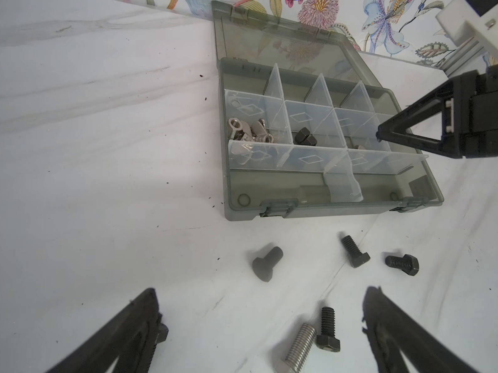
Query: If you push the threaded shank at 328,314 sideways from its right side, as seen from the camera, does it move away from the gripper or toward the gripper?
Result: Toward the gripper.
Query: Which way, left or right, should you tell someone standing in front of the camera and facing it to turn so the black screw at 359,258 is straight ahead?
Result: Left.
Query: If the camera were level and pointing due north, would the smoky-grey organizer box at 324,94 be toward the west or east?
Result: East.
